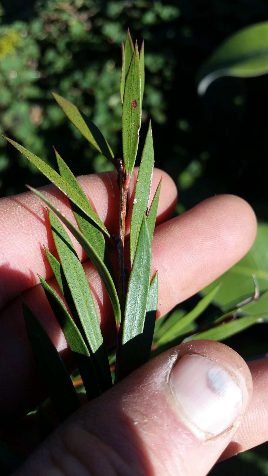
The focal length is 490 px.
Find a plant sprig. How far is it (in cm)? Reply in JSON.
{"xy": [129, 270], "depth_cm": 10.5}
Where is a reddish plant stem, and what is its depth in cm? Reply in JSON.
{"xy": [121, 254], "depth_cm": 10.4}
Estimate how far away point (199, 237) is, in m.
0.140
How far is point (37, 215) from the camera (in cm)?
12.7
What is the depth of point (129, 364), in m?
0.100
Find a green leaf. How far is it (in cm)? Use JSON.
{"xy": [81, 298], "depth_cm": 9.9}
